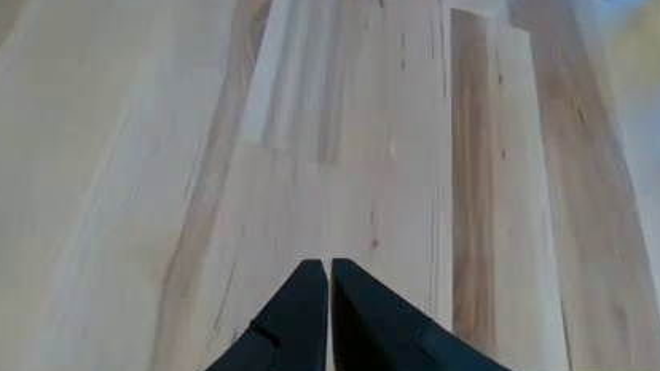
how far past pixel (x=128, y=330) is pixel (x=640, y=3), depth-wise
a) 77.7 centimeters
b) 17.6 centimeters
c) 36.9 centimeters
d) 163.3 centimeters
Answer: b
what is distance of pixel (x=316, y=196) to the camera
a) 12.0 centimeters
b) 7.5 centimeters
c) 19.2 centimeters
d) 4.7 centimeters
Answer: c
Along the viewing direction, how far away is pixel (x=603, y=66)?
a) 13.1 centimeters
b) 28.4 centimeters
Answer: b
How far off is pixel (x=394, y=53) from whoever took this picture?
a) 12.0 centimeters
b) 24.2 centimeters
Answer: b
How far is pixel (x=482, y=207) from me, looking through this camera?
a) 67.2 centimeters
b) 119.2 centimeters
c) 37.8 centimeters
d) 21.3 centimeters
Answer: d
please estimate depth for pixel (x=597, y=27)
a) 51.1 centimeters
b) 87.1 centimeters
c) 30.0 centimeters
d) 148.4 centimeters
Answer: c
